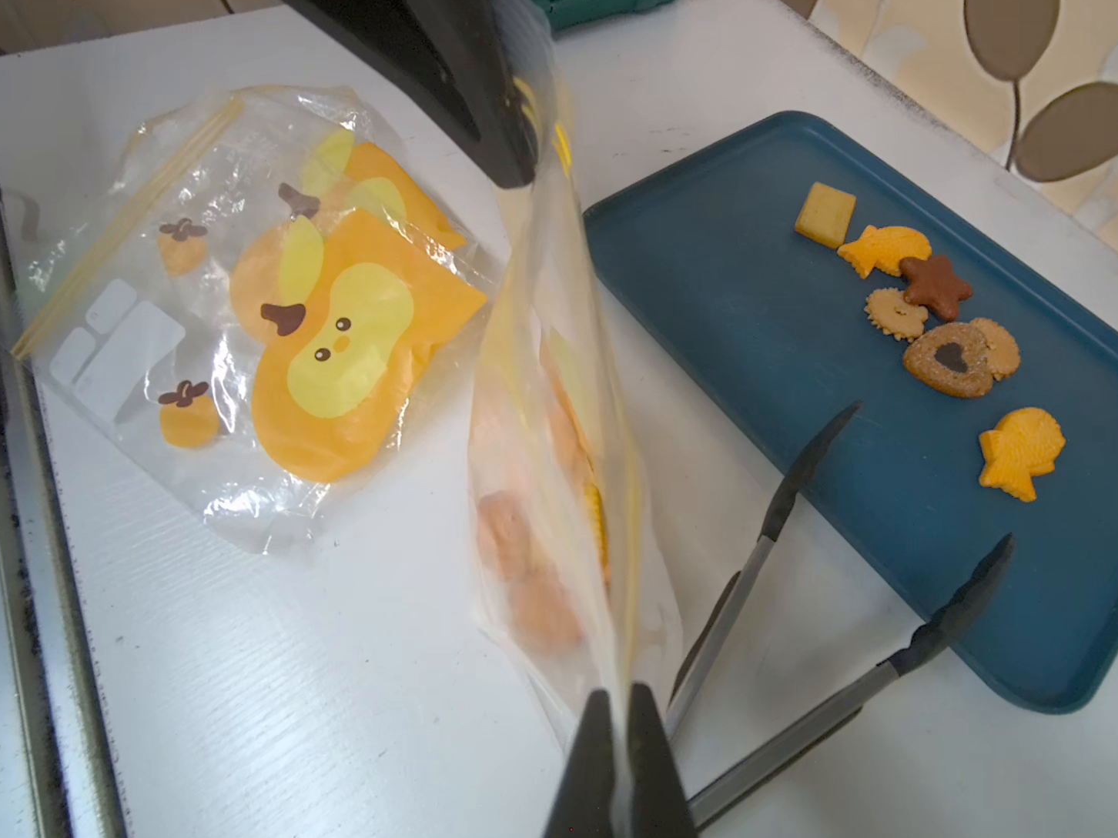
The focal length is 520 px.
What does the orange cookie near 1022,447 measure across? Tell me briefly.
About 1.8 inches, judging by the image.

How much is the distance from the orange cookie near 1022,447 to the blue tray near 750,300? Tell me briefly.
Around 7.1 inches, point to point.

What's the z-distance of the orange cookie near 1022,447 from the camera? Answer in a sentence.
It's about 12.0 inches away.

